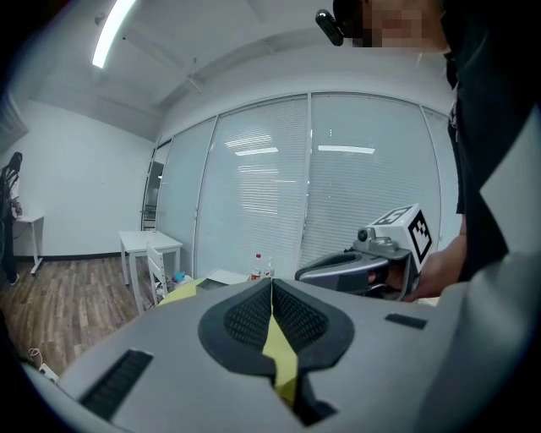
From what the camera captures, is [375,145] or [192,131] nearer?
[375,145]

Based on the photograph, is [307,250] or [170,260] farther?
[170,260]

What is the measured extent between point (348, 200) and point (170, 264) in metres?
2.247

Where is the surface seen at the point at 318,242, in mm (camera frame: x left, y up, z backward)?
(-345, -185, -866)

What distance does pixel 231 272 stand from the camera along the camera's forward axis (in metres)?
0.828

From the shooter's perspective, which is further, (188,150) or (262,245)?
(188,150)

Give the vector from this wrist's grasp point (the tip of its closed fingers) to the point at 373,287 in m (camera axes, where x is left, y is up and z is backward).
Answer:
(-0.115, -0.032, -0.006)

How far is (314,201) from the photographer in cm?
89.3

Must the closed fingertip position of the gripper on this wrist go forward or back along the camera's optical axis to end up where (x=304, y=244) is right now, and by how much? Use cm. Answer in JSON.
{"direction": "forward", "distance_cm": 78.9}

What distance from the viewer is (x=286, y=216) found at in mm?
962

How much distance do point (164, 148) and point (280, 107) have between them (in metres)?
2.493

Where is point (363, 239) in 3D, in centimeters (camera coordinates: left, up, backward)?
(-14.5, -3.6, -17.0)

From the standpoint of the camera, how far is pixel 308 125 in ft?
3.015

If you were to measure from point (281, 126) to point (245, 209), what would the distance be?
2.701 ft

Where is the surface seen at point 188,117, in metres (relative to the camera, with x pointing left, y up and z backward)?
(1.349, 1.630, -1.580)

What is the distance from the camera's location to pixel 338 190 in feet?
2.729

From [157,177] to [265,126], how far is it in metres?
2.716

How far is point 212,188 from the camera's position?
1257 millimetres

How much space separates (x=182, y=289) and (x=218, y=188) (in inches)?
37.38

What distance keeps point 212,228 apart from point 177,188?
2.914 ft

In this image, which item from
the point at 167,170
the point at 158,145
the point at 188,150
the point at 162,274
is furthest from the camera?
the point at 158,145

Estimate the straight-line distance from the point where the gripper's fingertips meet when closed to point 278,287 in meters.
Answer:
0.014

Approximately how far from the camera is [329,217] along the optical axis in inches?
33.40

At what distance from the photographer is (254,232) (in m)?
1.053

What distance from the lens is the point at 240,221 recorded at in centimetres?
111.0

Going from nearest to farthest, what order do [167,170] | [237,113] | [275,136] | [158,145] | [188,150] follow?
[275,136] → [237,113] → [188,150] → [167,170] → [158,145]

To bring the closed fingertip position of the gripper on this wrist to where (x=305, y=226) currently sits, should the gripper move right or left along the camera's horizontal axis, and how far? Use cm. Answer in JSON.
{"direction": "right", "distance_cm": 25.2}
